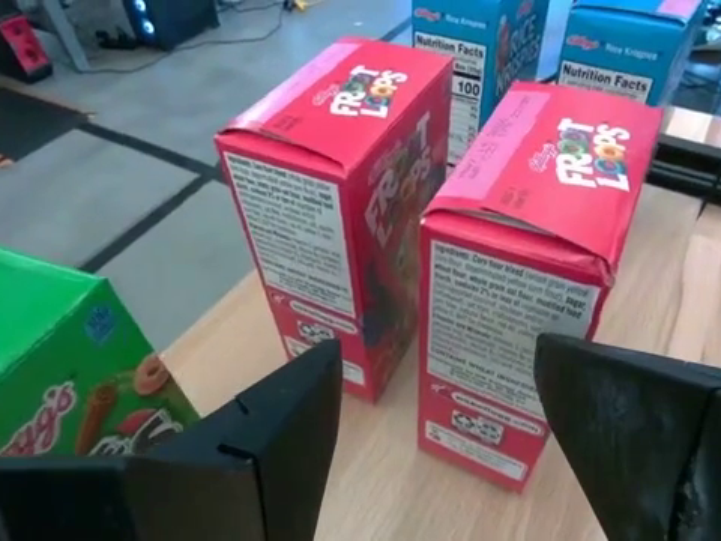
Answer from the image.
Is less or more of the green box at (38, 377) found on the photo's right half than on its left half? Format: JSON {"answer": "less"}
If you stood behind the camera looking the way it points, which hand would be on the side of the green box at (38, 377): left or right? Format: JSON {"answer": "left"}
